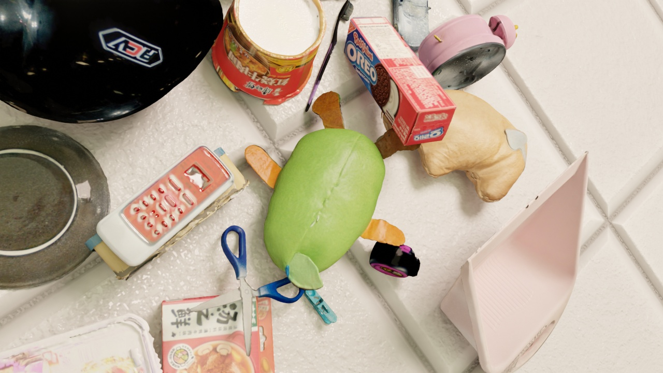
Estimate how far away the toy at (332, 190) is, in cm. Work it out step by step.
Endpoints: (322, 94), (322, 286)
Actual size: about 23.6 cm
Size in pixels = 286 - 94 = 192 px
Focal length: about 480 px
Depth = focal length * actual size / size in pixels = 480 * 23.6 / 192 = 59.0 cm
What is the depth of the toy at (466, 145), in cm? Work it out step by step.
Endpoints: (419, 145), (510, 188)
Actual size: about 14.1 cm
Size in pixels = sqrt((510 - 419)^2 + (188 - 145)^2) = 101 px
Depth = focal length * actual size / size in pixels = 480 * 14.1 / 101 = 67.0 cm
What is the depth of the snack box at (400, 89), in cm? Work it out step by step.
Endpoints: (358, 17), (439, 141)
Actual size: about 19.0 cm
Size in pixels = sqrt((439 - 358)^2 + (141 - 17)^2) = 148 px
Depth = focal length * actual size / size in pixels = 480 * 19.0 / 148 = 61.6 cm
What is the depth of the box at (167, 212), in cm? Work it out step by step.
Endpoints: (101, 259), (232, 162)
Actual size: about 17.8 cm
Size in pixels = sqrt((232 - 101)^2 + (259 - 162)^2) = 163 px
Depth = focal length * actual size / size in pixels = 480 * 17.8 / 163 = 52.4 cm
